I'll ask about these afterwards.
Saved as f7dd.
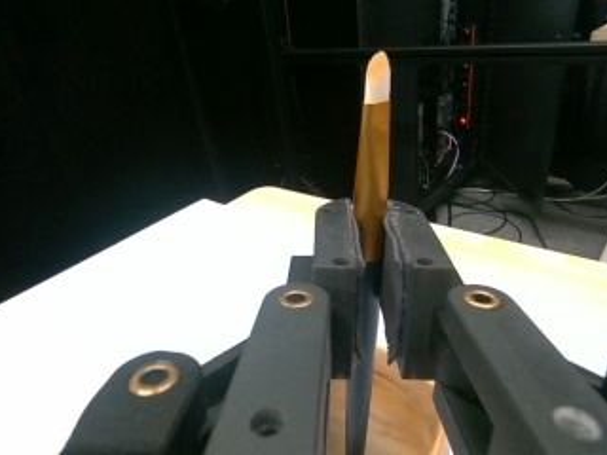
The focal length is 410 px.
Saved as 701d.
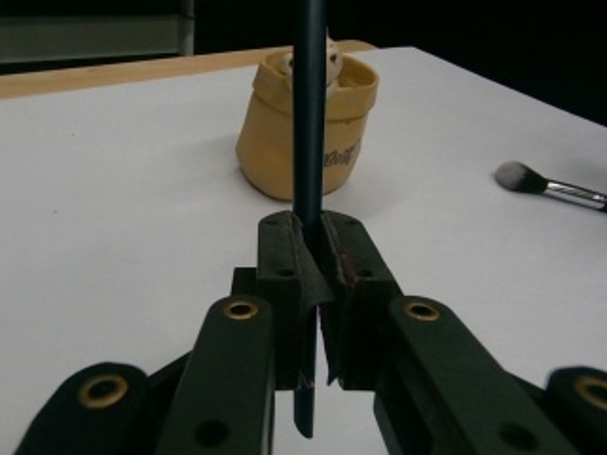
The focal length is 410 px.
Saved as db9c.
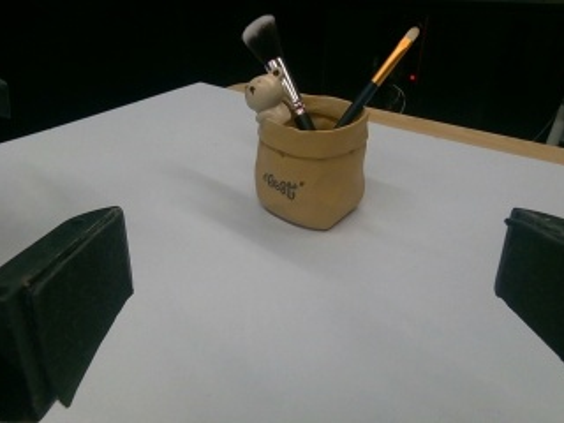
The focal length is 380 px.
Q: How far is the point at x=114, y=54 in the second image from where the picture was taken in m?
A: 1.55 metres
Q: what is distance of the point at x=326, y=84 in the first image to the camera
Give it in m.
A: 1.29 metres
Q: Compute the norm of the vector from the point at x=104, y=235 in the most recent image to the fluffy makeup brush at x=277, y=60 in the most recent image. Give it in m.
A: 0.21 metres
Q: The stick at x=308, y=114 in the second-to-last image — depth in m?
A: 0.08 metres
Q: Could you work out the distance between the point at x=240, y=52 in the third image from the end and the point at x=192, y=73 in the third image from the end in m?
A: 0.18 metres
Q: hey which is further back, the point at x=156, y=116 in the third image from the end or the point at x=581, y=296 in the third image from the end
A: the point at x=156, y=116 in the third image from the end
